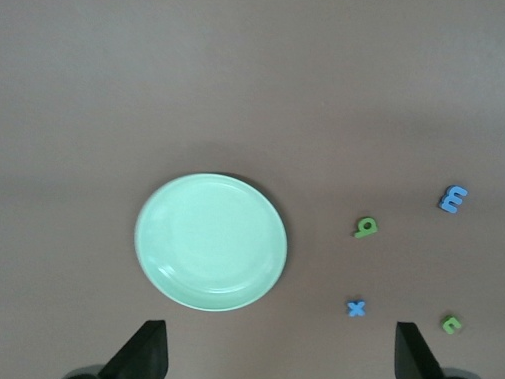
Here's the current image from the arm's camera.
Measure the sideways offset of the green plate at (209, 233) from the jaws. Left 0.123m.
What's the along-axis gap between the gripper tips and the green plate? 0.373m.
